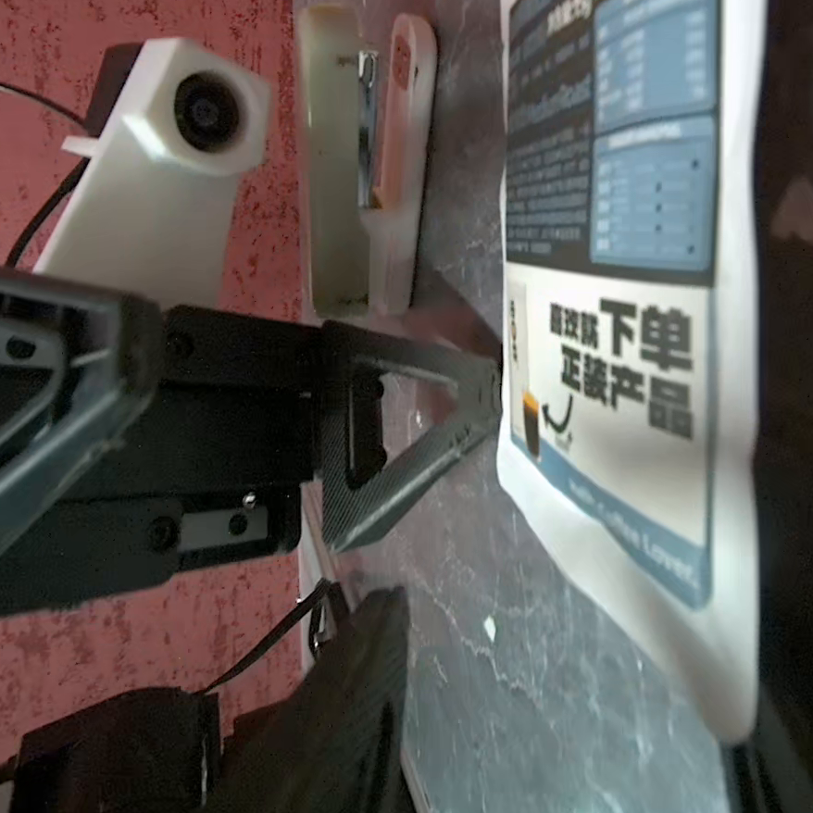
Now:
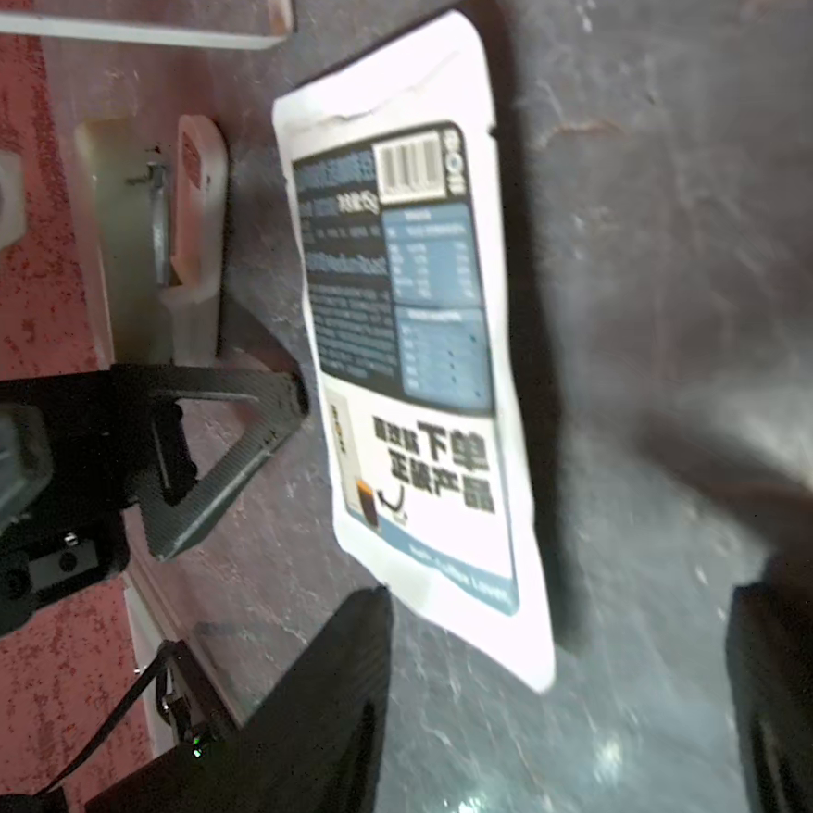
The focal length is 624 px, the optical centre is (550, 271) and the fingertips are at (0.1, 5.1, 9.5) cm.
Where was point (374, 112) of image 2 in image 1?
out of view
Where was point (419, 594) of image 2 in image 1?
[572, 556]
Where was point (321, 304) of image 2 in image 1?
[515, 173]
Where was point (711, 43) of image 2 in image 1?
out of view
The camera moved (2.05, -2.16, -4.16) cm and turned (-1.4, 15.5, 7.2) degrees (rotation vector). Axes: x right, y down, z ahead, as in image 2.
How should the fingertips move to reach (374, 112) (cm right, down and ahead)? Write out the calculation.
In image 1: out of view, so can't triangulate
Estimated depth ≈ 13.3 cm
Right of the camera ≈ -3.8 cm
Down from the camera ≈ -3.1 cm
Offset = (right, down, depth) - fingertips = (-3.8, -3.1, 13.3) - (0.1, 5.1, 9.5) = (-3.9, -8.2, 3.8) cm
Between the fingers? no
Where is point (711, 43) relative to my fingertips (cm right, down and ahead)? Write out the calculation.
In image 1: out of view, so can't triangulate
Estimated depth ≈ 8.7 cm
Right of the camera ≈ 2.2 cm
Down from the camera ≈ -3.0 cm
Offset = (right, down, depth) - fingertips = (2.2, -3.0, 8.7) - (0.1, 5.1, 9.5) = (2.1, -8.1, -0.8) cm
Between the fingers? no
